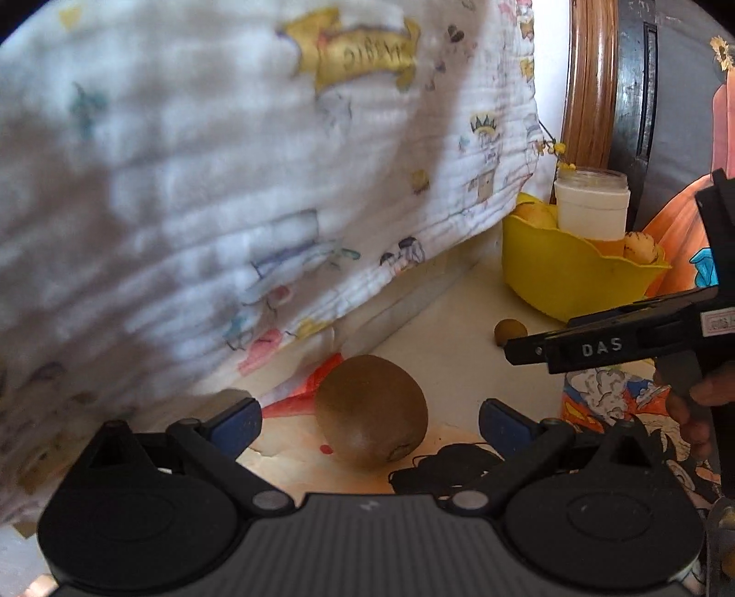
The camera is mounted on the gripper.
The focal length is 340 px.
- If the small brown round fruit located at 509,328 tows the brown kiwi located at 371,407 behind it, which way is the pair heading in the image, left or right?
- Right
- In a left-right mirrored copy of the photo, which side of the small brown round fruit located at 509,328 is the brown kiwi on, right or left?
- Right
